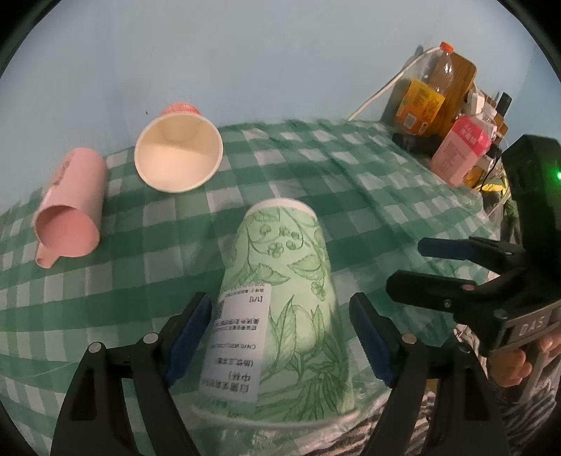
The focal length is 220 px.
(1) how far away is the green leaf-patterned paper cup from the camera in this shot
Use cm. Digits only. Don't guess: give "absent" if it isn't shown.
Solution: 8.3
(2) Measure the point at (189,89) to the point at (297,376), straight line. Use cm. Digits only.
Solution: 31.5
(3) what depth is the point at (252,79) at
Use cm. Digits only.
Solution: 24.5
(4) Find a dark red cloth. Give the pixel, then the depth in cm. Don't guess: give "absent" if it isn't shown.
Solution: absent
